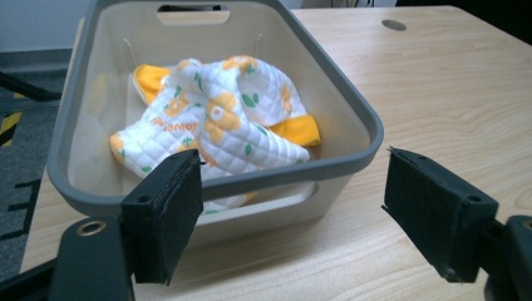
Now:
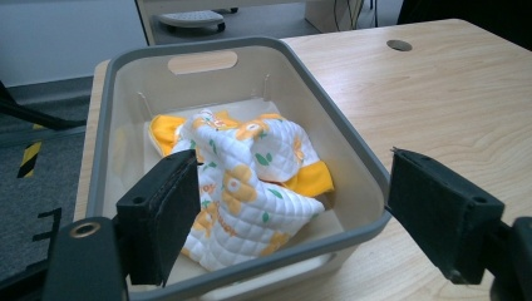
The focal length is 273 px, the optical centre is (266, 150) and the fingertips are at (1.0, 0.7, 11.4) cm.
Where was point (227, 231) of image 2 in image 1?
[208, 161]
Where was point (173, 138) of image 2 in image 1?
[159, 86]
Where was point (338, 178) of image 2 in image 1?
[325, 132]
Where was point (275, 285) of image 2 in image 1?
[255, 219]
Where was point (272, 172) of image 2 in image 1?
[258, 114]
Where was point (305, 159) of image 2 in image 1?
[293, 111]
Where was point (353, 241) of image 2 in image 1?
[336, 171]
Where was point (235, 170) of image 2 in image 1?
[219, 98]
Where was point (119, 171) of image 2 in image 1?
[98, 113]
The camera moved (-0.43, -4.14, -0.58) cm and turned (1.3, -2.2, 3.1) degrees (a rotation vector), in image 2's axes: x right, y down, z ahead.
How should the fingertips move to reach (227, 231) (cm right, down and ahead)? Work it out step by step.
Same point in image 1: (208, 161)
Lens distortion: small
With the camera's turn undone = (208, 161) rotated by (-1.3, 2.2, -3.1) degrees = (220, 170)
Disparity in y = 170 - 231 = -61 px
Pixels from centre = 170 - 150 = 20 px
Depth = (focal length · move down - pixels from centre · move ahead) / disparity = (273 · (-4.14) - 20 · (-0.58)) / (-61) = (-1130.22 - (-11.6)) / (-61) = -1118.62 / (-61) = 18.3 cm
Right of the camera = (x - centre x) · depth / focal length = (227 - 266) · 18.3 / 273 = -2.6 cm
Down from the camera = (y - centre y) · depth / focal length = (231 - 150) · 18.3 / 273 = 5.4 cm
From the fingertips = (right, down, depth) - fingertips = (-2.6, 5.4, 18.3) - (1.0, 0.7, 11.4) = (-3.6, 4.7, 6.9) cm
Between the fingers? no
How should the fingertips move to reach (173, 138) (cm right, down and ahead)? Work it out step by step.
Same point in image 1: (159, 86)
Lens distortion: small
With the camera's turn undone = (159, 86) rotated by (-1.3, 2.2, -3.1) degrees = (168, 99)
Disparity in y = 99 - 138 = -39 px
Pixels from centre = 99 - 150 = -51 px
Depth = (focal length · move down - pixels from centre · move ahead) / disparity = (273 · (-4.14) - (-51) · (-0.58)) / (-39) = (-1130.22 - 29.58) / (-39) = -1159.8 / (-39) = 29.7 cm
Right of the camera = (x - centre x) · depth / focal length = (173 - 266) · 29.7 / 273 = -10.1 cm
Down from the camera = (y - centre y) · depth / focal length = (138 - 150) · 29.7 / 273 = -1.3 cm
From the fingertips = (right, down, depth) - fingertips = (-10.1, -1.3, 29.7) - (1.0, 0.7, 11.4) = (-11.1, -2.0, 18.3) cm
Between the fingers? no
